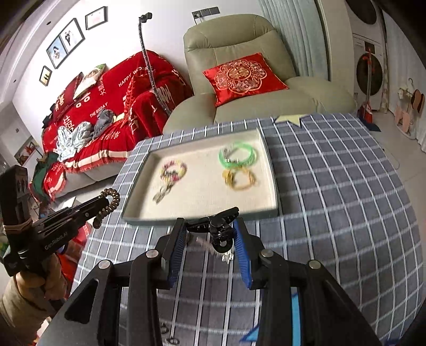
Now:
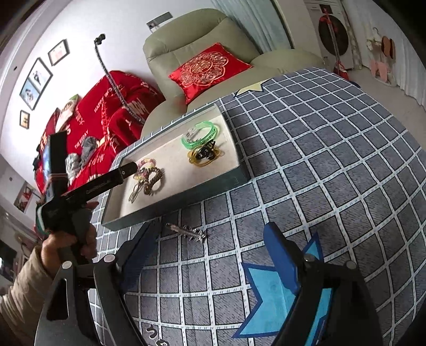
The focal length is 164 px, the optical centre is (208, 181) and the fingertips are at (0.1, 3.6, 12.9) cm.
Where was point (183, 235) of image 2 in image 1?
[211, 251]
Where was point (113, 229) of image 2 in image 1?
[132, 223]
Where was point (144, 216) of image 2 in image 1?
[170, 221]
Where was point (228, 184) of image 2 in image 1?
[261, 216]
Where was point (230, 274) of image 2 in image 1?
[248, 291]
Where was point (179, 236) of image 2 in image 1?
[207, 251]
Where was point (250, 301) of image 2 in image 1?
[260, 315]
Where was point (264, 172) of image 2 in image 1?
[291, 213]
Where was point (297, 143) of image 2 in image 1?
[322, 194]
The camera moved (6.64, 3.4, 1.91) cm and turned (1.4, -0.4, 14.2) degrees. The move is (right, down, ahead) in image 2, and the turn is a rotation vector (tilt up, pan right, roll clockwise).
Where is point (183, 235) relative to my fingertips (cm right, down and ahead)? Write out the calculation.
Match in image 1: (211, 251)
Lens distortion: small
Corrected for the turn = (211, 251) rotated by (-1.4, 0.4, -14.2) degrees = (230, 253)
Shift in x = 230 - 183 = 47 px
Pixels from centre = 230 - 208 = 22 px
Depth = (focal length · move right - pixels from centre · move ahead) / shift = (164 · 6.64 - 22 · 1.91) / 47 = (1088.96 - 42.02) / 47 = 1046.94 / 47 = 22.3 cm
Right of the camera ≈ -3.5 cm
Down from the camera ≈ 7.6 cm
From the fingertips = (right, down, depth) - fingertips = (-3.5, 7.6, 22.3) - (0.1, 3.6, 12.9) = (-3.6, 4.0, 9.4) cm
Between the fingers? no
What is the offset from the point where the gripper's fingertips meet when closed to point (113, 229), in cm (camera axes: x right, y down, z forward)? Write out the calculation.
Match in image 1: (132, 223)
Lens distortion: too large to triangulate
Depth ≈ 28.5 cm
Right of the camera ≈ -19.3 cm
Down from the camera ≈ 9.6 cm
From the fingertips = (right, down, depth) - fingertips = (-19.3, 9.6, 28.5) - (0.1, 3.6, 12.9) = (-19.4, 6.0, 15.6) cm
Between the fingers? no
